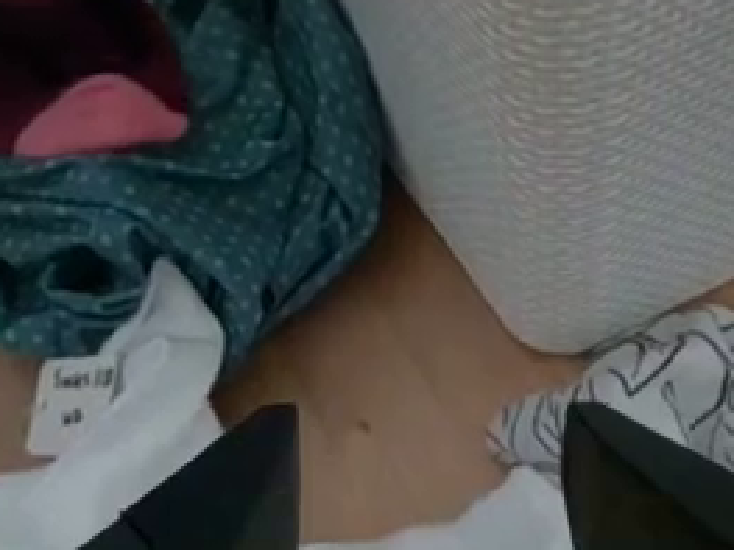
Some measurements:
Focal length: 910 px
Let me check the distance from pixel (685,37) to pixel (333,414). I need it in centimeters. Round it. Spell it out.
Nineteen centimetres.
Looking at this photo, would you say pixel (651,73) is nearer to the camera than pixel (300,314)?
Yes.
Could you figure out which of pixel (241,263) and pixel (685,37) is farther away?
Pixel (241,263).
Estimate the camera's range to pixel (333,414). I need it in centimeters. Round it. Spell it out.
Thirty-four centimetres.
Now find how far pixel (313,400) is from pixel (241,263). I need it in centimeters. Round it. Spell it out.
Six centimetres.
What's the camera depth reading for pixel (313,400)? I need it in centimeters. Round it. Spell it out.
Thirty-four centimetres.
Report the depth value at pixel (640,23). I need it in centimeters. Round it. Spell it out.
Twenty centimetres.
